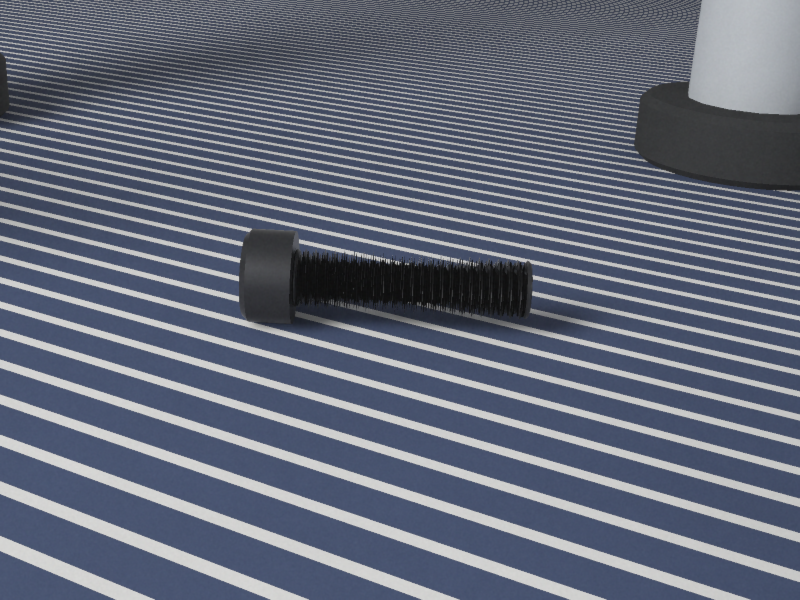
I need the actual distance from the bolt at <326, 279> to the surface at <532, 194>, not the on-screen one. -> 19.8 cm.
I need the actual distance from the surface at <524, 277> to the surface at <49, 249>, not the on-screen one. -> 18.9 cm.
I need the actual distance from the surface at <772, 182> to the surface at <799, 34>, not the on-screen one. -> 7.6 cm.
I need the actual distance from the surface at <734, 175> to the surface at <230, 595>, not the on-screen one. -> 40.5 cm.
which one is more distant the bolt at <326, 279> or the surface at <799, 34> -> The surface at <799, 34>.
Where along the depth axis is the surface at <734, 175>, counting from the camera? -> 55.0 cm.
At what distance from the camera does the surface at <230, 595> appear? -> 22.5 cm.
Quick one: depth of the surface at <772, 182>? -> 54.7 cm.
